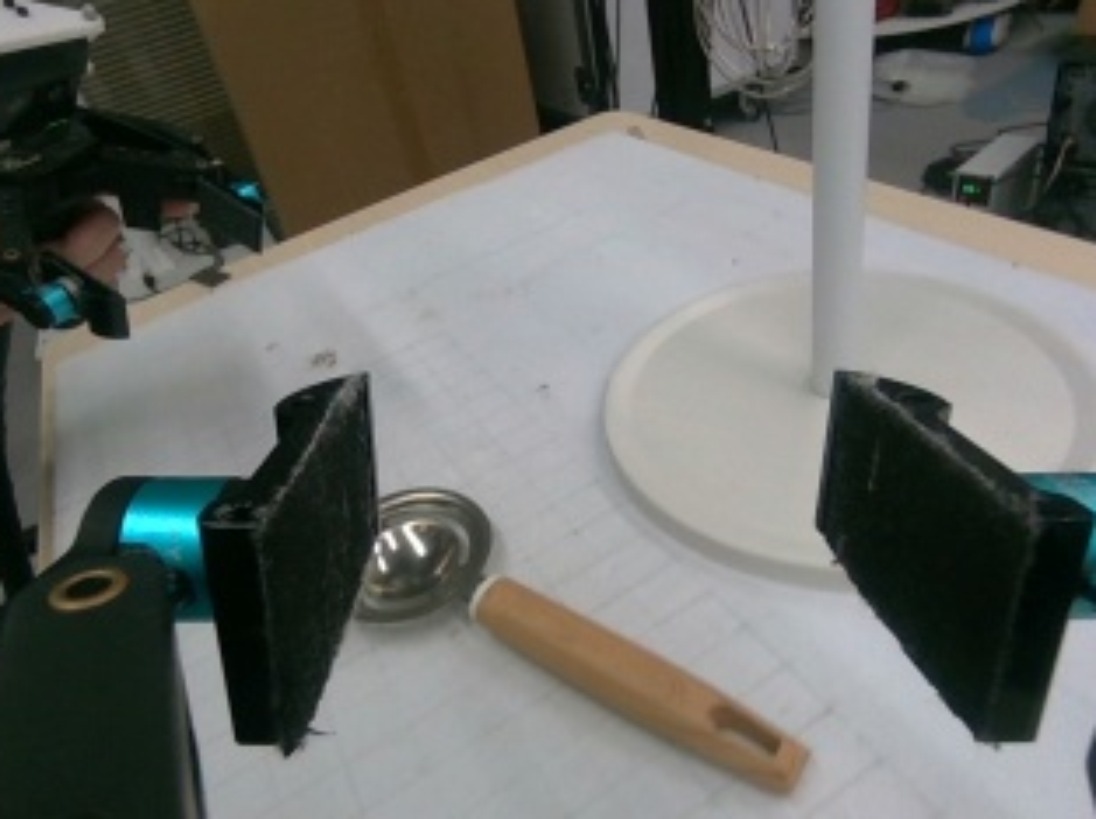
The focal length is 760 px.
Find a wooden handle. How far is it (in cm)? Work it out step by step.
Location: (607, 666)
Edges: (478, 596), (800, 772)
Apparent size = √((800 - 478)² + (772 - 596)²) = 367 px
Actual size ≈ 11.9 cm
Distance from the camera = focal length · actual size / apparent size = 760 · 11.9 / 367 = 24.6 cm
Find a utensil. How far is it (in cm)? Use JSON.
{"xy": [432, 547], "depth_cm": 31.8}
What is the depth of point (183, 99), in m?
2.300
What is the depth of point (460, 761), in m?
0.251
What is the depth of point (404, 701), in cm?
27.4
